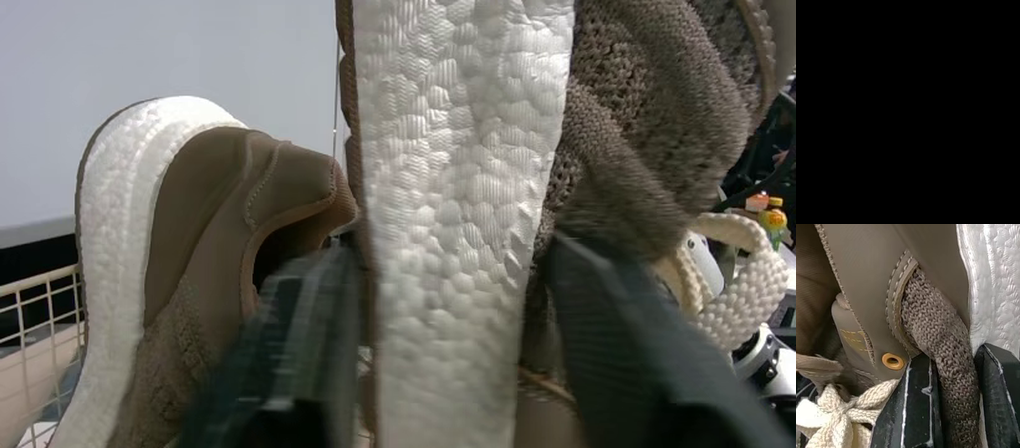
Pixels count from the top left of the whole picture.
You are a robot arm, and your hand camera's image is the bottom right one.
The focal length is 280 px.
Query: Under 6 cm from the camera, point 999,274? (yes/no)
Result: no
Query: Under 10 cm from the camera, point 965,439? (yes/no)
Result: yes
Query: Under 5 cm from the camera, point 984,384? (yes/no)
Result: no
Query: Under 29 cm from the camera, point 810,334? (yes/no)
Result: yes
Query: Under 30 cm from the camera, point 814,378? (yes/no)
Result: yes
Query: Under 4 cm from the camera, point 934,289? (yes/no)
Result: no
